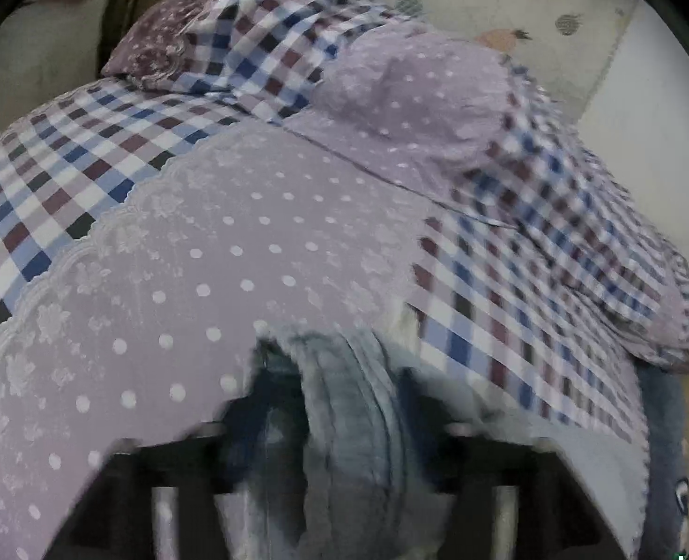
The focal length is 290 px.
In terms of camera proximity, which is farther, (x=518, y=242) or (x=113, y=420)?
(x=518, y=242)

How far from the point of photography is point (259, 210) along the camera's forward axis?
0.22 m

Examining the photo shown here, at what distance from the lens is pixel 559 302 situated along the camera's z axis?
0.38 meters

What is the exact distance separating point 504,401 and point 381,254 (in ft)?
0.57

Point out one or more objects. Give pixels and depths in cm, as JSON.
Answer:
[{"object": "rumpled quilt", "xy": [432, 98], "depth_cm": 30.4}, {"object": "lilac polka-dot bedspread", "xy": [244, 238], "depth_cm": 20.0}]

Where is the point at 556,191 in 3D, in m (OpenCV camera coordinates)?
(0.336, -0.147, 0.352)

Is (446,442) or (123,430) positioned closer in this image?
(446,442)

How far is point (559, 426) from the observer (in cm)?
22.5

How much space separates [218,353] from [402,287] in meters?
0.15

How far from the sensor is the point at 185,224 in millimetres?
185

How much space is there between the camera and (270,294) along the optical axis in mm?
184

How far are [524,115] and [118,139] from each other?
1.664 feet

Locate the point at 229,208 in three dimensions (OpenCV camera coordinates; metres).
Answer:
(-0.089, -0.058, 0.210)

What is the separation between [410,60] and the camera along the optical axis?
11.22 inches

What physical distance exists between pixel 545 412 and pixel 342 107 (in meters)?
0.43

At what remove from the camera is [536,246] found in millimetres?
417

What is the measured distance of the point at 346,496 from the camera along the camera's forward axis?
0.10 metres

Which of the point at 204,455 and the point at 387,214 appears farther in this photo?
the point at 387,214
